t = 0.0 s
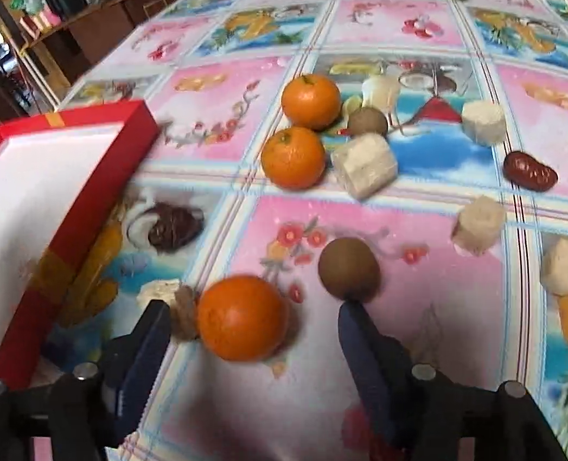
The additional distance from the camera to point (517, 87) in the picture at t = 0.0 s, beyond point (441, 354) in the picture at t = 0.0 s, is 3 in.
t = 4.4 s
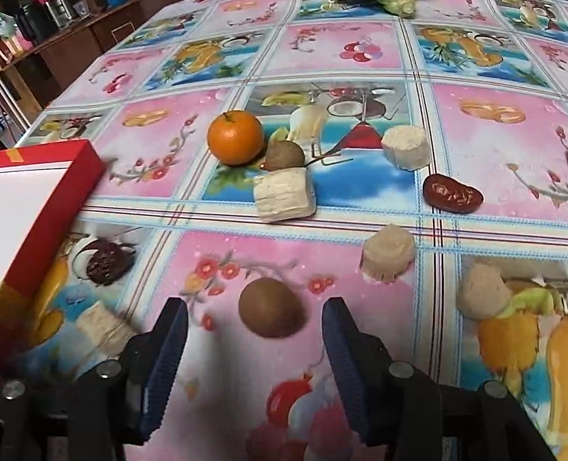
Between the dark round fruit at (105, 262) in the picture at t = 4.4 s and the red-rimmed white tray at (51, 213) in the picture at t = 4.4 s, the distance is 3 in.
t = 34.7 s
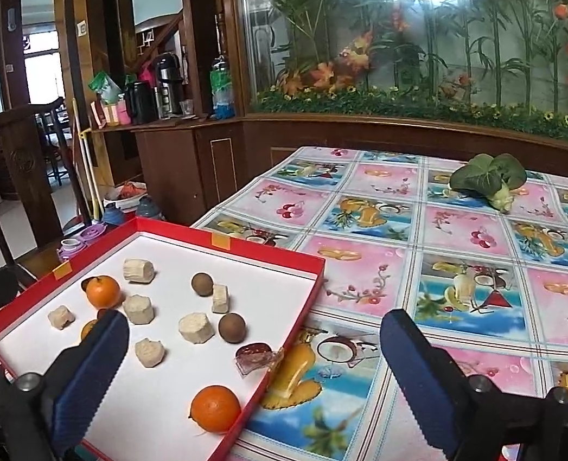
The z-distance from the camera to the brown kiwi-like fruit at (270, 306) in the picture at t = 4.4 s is 5 in.
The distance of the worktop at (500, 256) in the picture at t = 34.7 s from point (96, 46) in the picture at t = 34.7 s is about 88 in.
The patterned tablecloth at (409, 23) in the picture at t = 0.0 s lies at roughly 10 in from the camera.
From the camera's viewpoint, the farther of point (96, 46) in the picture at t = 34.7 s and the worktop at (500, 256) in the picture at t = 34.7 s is point (96, 46) in the picture at t = 34.7 s.
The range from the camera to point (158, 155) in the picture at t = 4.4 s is 9 in.
